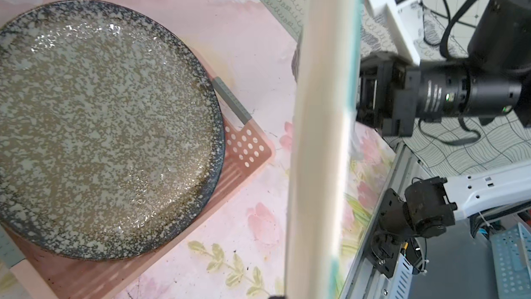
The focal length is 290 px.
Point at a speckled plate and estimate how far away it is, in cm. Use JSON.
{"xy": [92, 125], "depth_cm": 31.8}
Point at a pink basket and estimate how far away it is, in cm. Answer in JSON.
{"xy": [72, 286], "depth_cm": 29.3}
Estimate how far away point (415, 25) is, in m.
0.276
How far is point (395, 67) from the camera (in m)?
0.286
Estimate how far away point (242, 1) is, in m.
0.727
